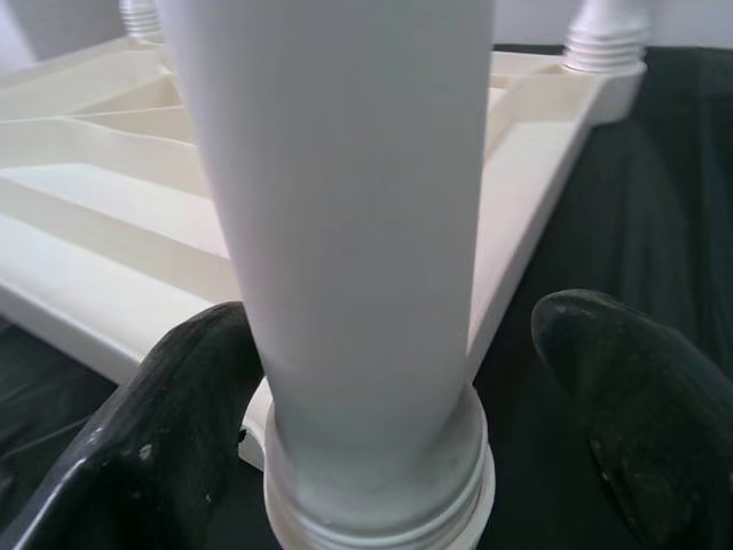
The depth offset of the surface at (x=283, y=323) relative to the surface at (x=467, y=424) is -0.022 meters.
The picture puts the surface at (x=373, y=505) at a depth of 0.078 meters.
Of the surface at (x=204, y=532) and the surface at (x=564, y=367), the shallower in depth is the surface at (x=204, y=532).
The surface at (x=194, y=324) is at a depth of 0.075 meters.
